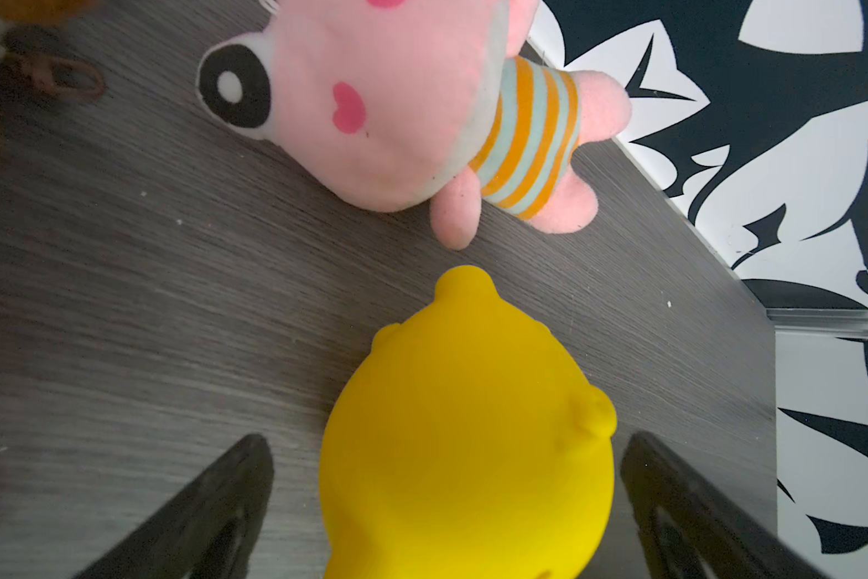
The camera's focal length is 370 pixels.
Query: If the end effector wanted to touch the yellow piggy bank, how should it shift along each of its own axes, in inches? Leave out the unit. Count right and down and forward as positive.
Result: [0.3, 0.8, 0.3]
